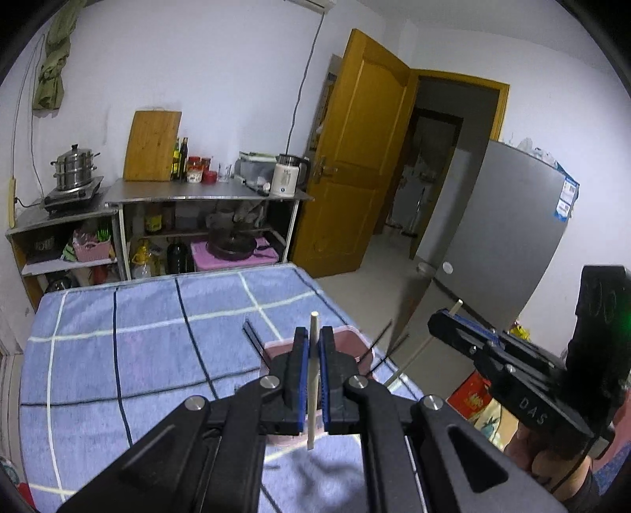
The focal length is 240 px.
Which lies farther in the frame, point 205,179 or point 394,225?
point 394,225

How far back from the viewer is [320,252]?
1898 mm

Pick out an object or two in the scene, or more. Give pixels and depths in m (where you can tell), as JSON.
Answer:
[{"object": "grey fridge", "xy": [504, 236], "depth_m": 0.799}, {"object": "pale wooden chopstick", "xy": [312, 379]}, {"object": "holder", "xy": [272, 351]}, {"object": "blue checked tablecloth", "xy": [138, 335], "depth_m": 0.367}]

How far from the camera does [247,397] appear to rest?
0.071 metres

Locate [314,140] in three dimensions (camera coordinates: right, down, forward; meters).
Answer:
(0.022, -0.944, 1.575)

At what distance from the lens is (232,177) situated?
149.6cm

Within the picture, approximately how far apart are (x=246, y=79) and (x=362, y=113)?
811mm

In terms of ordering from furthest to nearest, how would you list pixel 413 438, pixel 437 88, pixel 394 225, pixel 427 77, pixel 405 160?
pixel 394 225
pixel 405 160
pixel 437 88
pixel 427 77
pixel 413 438

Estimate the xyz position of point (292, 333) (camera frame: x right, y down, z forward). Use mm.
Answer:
(-41, 131, 497)

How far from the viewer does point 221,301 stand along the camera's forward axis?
520 millimetres

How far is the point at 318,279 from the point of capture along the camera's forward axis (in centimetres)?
201.9

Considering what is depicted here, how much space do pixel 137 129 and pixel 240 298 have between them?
51.14 inches

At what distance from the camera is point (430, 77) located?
1341 millimetres

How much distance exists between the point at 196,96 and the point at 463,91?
9.598 ft

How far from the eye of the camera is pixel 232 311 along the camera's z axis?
0.505 m

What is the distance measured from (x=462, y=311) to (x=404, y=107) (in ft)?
5.226

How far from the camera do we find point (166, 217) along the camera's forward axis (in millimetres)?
1284

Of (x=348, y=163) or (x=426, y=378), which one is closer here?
(x=426, y=378)
